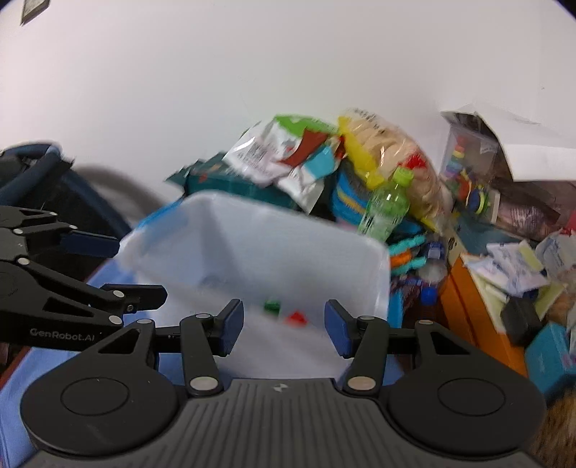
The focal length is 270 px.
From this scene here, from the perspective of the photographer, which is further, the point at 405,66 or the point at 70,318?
the point at 405,66

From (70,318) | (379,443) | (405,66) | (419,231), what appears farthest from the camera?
(405,66)

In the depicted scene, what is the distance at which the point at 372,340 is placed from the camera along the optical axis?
7.9cm

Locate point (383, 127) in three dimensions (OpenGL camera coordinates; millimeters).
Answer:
(186, 216, -454)

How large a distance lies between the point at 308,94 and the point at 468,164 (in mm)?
437

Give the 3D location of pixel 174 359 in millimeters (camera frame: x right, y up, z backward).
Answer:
(-137, -146, -291)

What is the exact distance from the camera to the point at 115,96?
681mm

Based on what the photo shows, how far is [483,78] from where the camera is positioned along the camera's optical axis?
458mm

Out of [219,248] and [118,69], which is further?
[118,69]

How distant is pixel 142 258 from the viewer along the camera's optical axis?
0.273 meters

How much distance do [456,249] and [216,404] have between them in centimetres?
66.1

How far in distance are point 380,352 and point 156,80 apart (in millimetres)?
883

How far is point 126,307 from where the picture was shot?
5.86 inches

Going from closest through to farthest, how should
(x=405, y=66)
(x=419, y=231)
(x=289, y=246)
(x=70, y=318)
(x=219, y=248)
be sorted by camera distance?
(x=70, y=318), (x=289, y=246), (x=219, y=248), (x=419, y=231), (x=405, y=66)

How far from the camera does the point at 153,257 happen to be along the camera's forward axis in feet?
0.974

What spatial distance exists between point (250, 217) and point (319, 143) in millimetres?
223

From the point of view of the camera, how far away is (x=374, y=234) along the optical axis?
0.428 meters

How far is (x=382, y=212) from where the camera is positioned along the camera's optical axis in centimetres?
39.9

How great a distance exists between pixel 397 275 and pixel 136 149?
87.0 cm

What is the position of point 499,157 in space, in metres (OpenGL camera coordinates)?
(0.380, 0.149, -0.345)

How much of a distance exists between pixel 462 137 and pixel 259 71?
54.8cm

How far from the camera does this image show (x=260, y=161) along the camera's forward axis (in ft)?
1.527

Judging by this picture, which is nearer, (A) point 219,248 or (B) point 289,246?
(B) point 289,246
